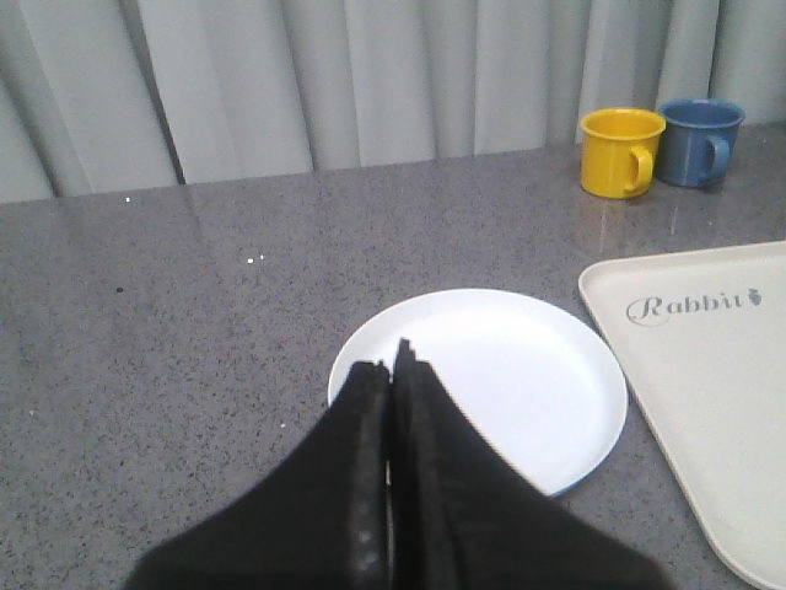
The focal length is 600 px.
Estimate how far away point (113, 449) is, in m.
0.386
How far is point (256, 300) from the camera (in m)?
0.502
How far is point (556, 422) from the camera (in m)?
0.370
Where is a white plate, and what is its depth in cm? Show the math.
Position in the image: (533, 377)
Edges: (366, 322), (620, 429)
Size in pixels = sqrt((620 - 366)^2 + (429 - 322)^2) = 276 px
Physical size ≈ 18.2 cm
Depth = focal length * physical size / size in pixels = 600 * 18.2 / 276 = 39.6 cm
